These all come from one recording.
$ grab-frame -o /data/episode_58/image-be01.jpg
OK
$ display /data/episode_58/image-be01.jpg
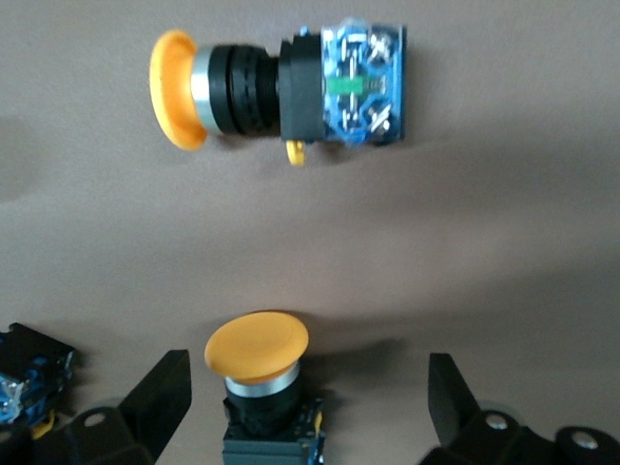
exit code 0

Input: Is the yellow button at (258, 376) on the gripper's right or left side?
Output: left
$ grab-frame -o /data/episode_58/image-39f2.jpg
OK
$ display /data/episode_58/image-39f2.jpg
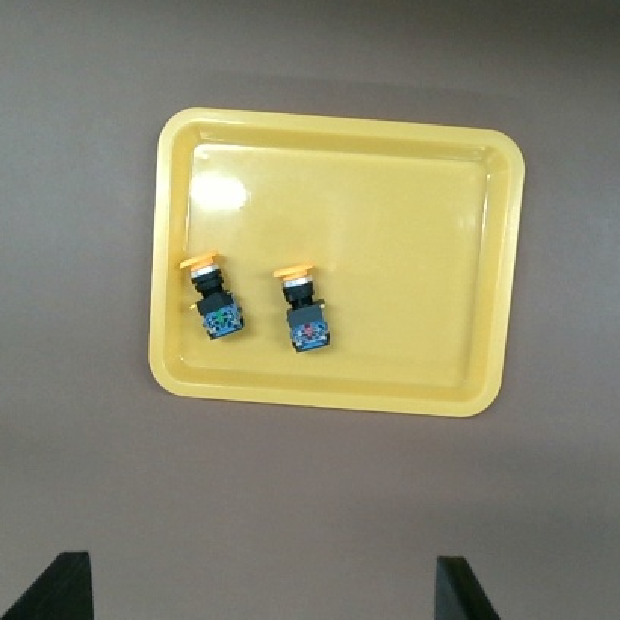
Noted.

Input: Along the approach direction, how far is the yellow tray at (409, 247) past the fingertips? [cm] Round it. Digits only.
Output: 42
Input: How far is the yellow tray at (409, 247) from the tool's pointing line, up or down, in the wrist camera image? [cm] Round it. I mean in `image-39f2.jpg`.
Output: up by 12
